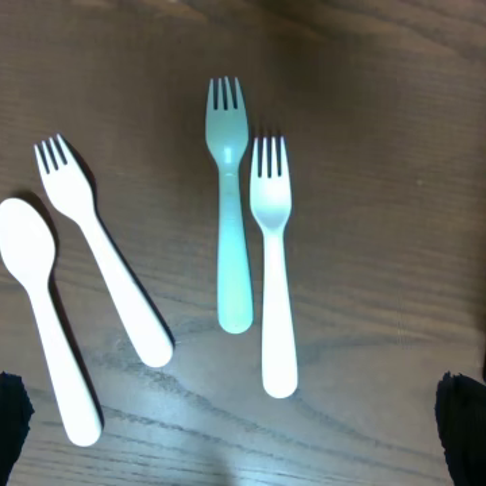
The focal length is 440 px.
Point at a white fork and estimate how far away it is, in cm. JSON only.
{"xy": [66, 184], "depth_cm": 27.0}
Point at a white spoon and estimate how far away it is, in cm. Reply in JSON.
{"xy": [27, 247], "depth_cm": 27.1}
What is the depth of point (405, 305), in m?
0.28
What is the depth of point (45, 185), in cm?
27.0
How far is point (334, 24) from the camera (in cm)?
27.7
